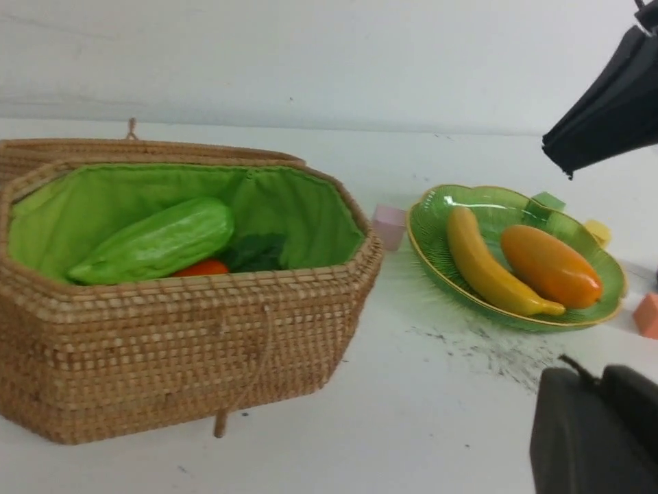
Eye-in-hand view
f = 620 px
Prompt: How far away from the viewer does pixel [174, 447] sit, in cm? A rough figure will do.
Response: 43 cm.

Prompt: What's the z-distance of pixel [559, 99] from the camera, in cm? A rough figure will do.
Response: 103 cm.

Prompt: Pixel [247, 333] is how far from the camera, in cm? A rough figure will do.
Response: 41 cm.

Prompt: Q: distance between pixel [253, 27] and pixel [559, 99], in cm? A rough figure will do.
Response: 54 cm.

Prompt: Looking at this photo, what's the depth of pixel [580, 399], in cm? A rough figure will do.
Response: 10 cm.

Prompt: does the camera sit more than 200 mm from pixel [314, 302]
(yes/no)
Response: Yes.

